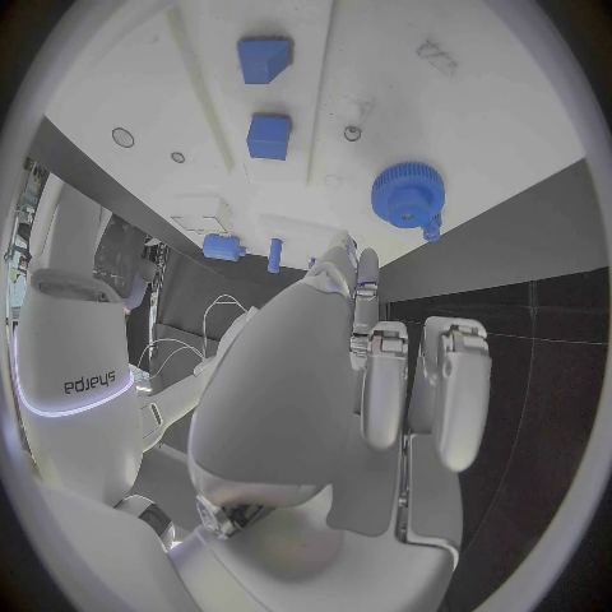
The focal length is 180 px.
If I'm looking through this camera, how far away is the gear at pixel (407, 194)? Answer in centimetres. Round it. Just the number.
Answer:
11
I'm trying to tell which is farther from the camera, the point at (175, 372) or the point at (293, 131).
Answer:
point at (175, 372)
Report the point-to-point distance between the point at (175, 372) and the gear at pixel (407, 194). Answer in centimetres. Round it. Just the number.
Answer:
145
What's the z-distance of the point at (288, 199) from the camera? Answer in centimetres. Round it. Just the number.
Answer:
16
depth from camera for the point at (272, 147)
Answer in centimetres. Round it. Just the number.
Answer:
8
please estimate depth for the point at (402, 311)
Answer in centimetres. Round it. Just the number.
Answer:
102
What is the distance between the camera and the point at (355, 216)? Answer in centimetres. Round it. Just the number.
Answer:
18
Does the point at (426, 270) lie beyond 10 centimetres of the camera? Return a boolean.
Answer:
true
